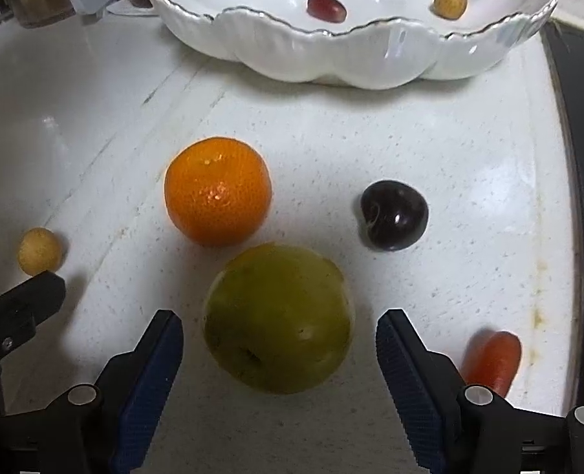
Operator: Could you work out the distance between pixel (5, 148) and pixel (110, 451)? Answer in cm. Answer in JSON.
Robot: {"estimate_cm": 25.9}
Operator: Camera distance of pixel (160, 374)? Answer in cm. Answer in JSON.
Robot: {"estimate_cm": 9.6}
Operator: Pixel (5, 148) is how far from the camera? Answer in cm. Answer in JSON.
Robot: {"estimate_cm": 22.8}
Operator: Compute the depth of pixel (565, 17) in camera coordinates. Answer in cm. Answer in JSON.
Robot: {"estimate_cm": 27.8}
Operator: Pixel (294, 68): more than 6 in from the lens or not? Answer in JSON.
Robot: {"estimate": true}
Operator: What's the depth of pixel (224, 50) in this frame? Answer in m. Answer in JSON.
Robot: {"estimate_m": 0.193}
